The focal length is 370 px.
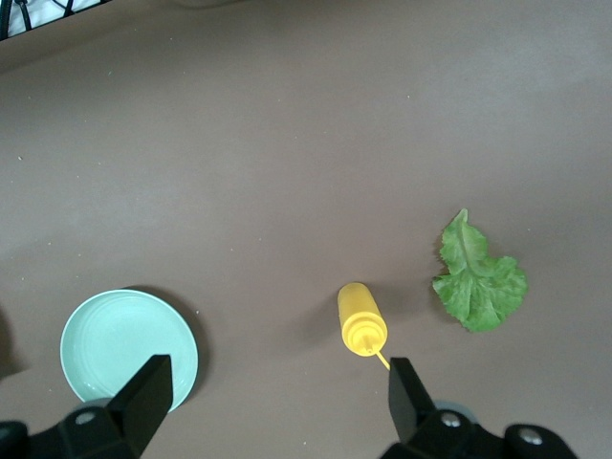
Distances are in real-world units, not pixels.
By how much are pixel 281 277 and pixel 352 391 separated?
7.84 inches

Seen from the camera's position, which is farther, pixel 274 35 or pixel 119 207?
pixel 119 207

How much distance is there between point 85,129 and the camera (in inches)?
20.05

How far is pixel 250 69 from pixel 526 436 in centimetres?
49.8

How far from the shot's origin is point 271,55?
489mm

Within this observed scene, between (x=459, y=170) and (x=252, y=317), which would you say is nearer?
(x=459, y=170)

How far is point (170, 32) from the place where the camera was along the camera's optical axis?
490 millimetres

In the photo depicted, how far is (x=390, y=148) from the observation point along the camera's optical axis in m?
0.498

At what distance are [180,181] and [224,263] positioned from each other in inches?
5.11

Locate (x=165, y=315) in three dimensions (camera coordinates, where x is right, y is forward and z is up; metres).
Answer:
(-0.202, 0.524, -0.119)

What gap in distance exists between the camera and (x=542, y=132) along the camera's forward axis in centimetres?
48.8

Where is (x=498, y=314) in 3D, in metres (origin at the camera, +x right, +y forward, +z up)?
(0.266, 0.514, -0.116)

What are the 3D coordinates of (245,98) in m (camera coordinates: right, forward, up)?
(-0.085, 0.496, 0.179)

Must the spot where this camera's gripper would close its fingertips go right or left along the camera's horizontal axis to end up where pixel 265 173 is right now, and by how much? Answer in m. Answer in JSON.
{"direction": "left", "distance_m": 0.048}

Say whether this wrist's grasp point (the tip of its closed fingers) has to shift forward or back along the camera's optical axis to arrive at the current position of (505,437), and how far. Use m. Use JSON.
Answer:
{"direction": "back", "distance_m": 0.064}

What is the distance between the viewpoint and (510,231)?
0.507m

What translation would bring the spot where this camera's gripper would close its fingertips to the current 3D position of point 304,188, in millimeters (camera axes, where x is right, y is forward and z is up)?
(5, 344, 117)

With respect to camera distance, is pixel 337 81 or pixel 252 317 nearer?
pixel 337 81

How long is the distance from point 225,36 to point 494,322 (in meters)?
0.532

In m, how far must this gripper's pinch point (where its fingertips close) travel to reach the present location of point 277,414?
0.443

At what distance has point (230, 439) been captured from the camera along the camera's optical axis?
1.829ft

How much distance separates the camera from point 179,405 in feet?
1.815

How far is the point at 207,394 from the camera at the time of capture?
55.0 cm

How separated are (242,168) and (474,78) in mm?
331

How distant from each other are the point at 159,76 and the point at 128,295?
0.305 m
